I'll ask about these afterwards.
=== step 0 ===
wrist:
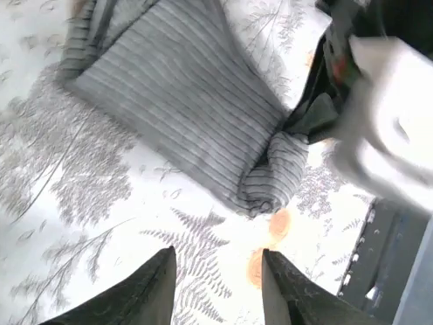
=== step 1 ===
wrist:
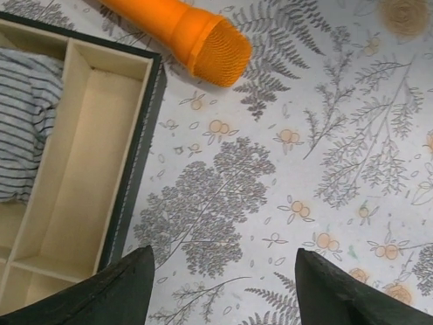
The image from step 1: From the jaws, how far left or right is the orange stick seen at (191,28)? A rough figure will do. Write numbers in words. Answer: twenty-four millimetres to the left
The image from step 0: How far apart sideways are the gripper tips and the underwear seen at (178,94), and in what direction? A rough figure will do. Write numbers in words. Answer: thirty-one millimetres to the left
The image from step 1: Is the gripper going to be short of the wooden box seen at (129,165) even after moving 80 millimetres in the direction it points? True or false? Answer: true
